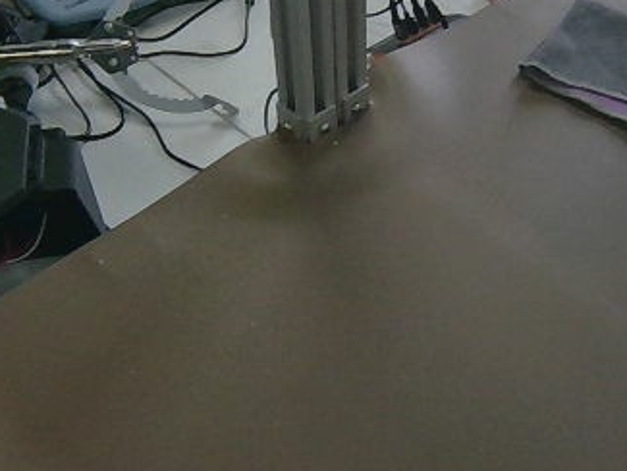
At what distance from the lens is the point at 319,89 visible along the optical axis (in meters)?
0.577

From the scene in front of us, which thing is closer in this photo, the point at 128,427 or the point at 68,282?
the point at 128,427

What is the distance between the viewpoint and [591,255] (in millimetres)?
521

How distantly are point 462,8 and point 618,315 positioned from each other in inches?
16.94

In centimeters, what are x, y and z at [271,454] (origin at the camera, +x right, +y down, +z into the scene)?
(-2.1, 11.0, 46.6)

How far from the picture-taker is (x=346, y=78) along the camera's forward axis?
1.915 feet

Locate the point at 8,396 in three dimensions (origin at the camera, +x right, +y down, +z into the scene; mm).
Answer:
(-158, 84, 494)

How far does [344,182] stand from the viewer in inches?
22.16

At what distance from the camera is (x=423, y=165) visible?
22.36 inches

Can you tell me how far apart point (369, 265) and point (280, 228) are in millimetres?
60

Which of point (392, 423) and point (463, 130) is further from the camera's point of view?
point (463, 130)

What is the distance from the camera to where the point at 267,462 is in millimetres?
464

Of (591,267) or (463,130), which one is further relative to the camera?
(463,130)

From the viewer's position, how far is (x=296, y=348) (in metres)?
0.499

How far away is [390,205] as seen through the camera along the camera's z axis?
1.804ft

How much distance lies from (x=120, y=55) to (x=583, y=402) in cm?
45.3

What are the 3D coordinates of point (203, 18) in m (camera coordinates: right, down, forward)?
(-0.100, -0.198, 0.822)

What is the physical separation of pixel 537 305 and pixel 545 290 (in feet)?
0.038

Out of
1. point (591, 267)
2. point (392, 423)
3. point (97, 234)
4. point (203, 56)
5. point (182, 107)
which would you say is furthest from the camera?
point (203, 56)

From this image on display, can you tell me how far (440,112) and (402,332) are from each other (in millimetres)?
169

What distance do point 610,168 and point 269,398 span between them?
0.259 m

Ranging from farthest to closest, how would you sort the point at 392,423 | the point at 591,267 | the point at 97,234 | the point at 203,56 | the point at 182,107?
the point at 203,56 → the point at 182,107 → the point at 97,234 → the point at 591,267 → the point at 392,423

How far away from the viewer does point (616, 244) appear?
525 mm
